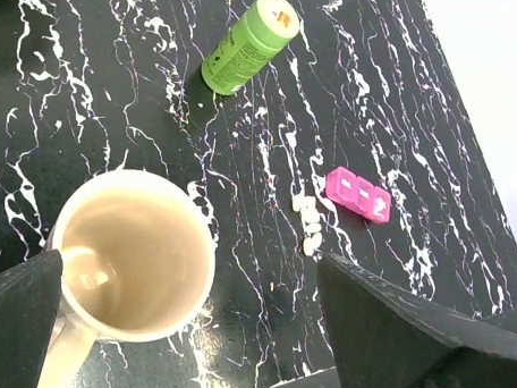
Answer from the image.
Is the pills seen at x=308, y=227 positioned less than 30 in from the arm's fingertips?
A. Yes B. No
A
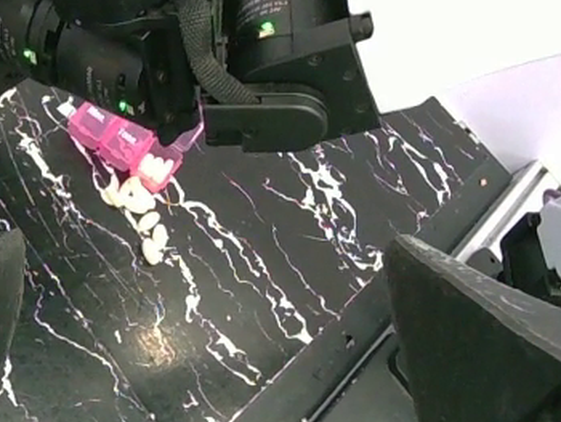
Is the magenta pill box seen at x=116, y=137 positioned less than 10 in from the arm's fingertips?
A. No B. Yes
A
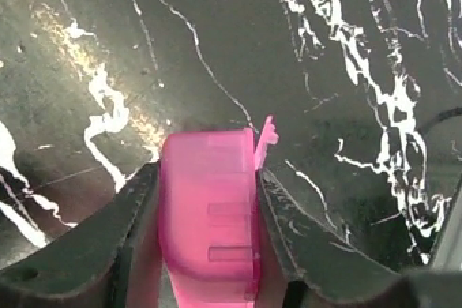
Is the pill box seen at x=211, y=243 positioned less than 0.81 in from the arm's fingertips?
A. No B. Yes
A
